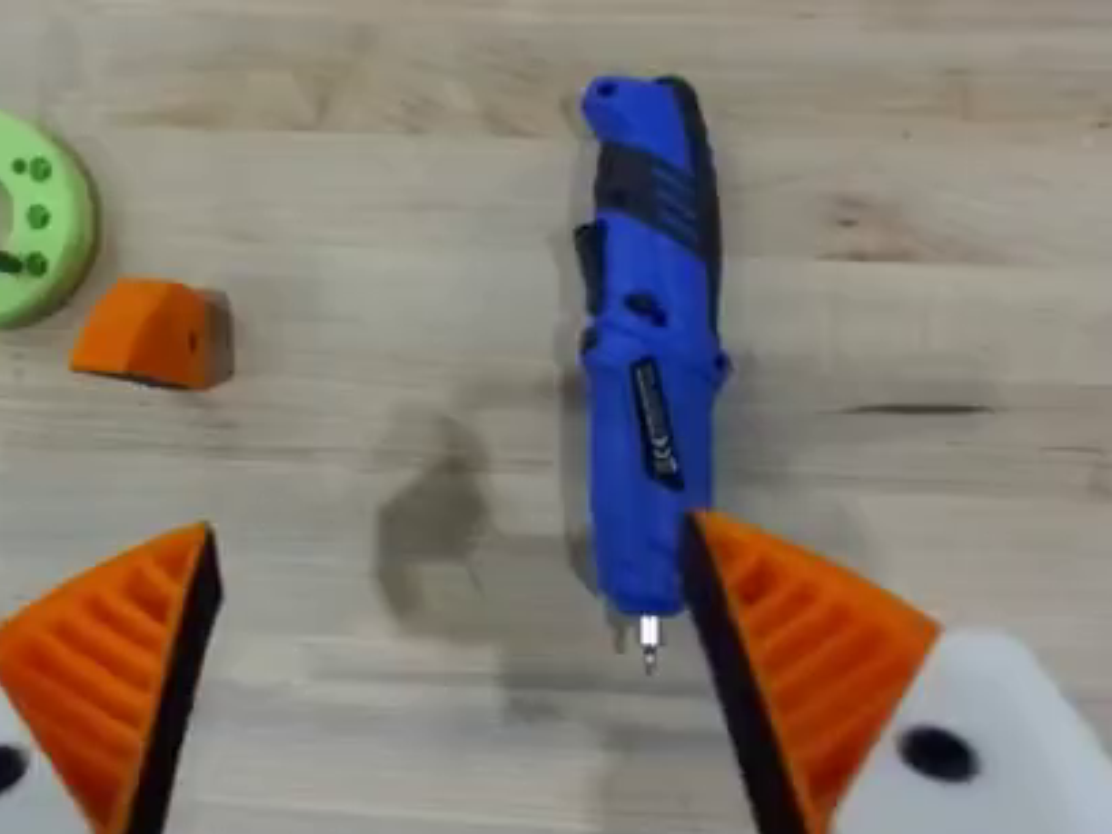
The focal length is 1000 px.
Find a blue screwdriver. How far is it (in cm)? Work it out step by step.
Location: (655, 363)
Opposite edges: (642, 81), (667, 614)
Apparent size = sqrt((667 - 642)**2 + (614 - 81)**2) = 534 px
Physical size ~ 19.8 cm
Distance = focal length * physical size / apparent size = 1000 * 19.8 / 534 = 37.1 cm
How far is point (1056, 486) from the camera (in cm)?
39.8
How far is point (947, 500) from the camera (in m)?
0.40
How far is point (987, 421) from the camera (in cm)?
39.8
